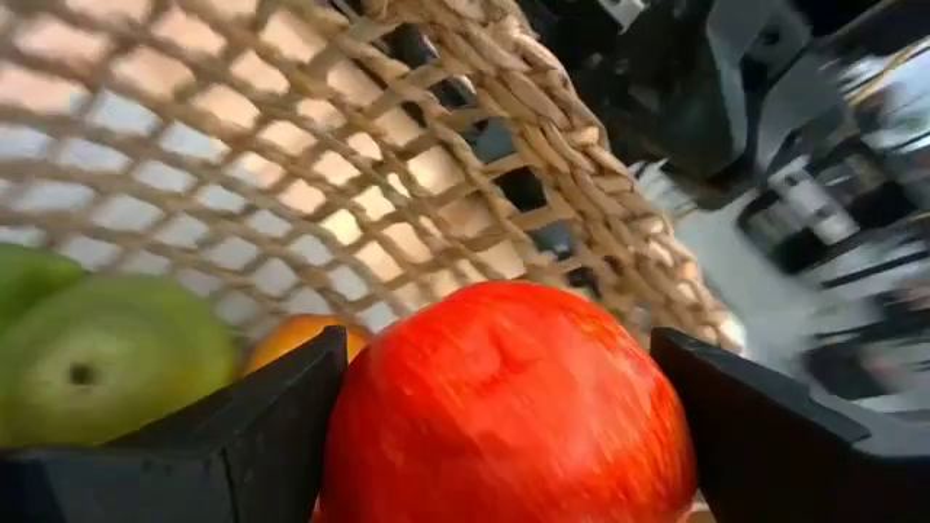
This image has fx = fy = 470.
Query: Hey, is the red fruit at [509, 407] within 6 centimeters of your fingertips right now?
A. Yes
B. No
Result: A. Yes
